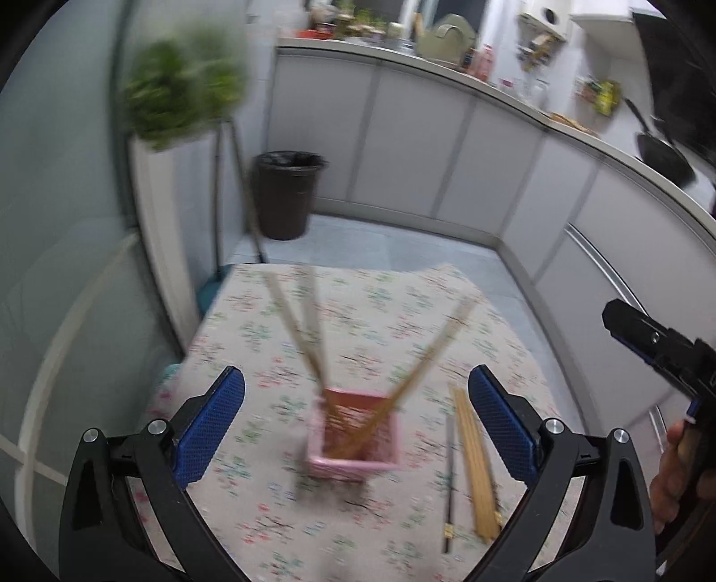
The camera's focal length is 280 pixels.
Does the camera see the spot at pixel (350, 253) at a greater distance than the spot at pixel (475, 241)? nope
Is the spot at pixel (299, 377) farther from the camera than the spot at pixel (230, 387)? yep
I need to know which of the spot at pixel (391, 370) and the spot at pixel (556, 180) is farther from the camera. spot at pixel (556, 180)
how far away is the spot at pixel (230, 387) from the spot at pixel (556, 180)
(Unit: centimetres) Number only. 130.1
